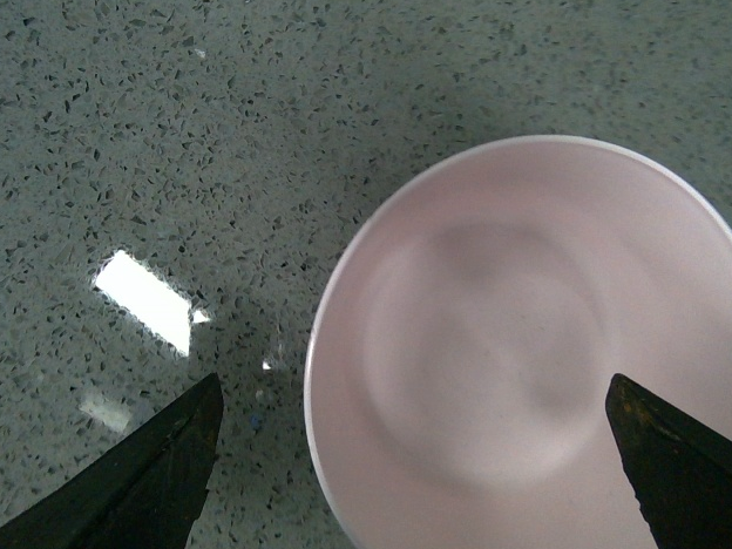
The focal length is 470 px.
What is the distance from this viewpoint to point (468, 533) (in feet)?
0.431

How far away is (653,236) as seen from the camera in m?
0.125

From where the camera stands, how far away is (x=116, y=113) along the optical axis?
139mm

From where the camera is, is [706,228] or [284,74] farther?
[284,74]

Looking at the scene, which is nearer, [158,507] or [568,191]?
[158,507]

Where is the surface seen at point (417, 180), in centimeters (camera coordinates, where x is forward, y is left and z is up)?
(9.9, -1.1, 2.0)

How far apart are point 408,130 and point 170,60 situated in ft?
0.247

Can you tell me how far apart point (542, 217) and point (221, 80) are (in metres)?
0.109

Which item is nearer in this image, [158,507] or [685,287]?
[158,507]

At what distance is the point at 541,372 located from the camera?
153 millimetres

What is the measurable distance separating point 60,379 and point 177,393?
0.112 feet

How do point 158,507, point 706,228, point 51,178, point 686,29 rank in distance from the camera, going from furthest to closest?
point 686,29, point 51,178, point 706,228, point 158,507

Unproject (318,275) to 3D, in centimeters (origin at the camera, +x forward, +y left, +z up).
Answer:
(14.6, 1.5, 0.0)

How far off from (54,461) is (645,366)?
18.1 centimetres

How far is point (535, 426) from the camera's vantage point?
0.151 metres

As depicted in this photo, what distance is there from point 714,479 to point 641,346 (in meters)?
0.079

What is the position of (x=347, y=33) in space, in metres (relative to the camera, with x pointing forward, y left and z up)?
(0.147, 0.006, 0.076)

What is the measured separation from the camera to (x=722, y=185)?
16.3cm

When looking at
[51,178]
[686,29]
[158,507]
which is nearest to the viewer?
[158,507]

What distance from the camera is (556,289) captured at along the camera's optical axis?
0.153 m

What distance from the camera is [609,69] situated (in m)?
0.158

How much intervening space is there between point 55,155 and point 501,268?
14.0 cm

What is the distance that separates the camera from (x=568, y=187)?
0.413ft
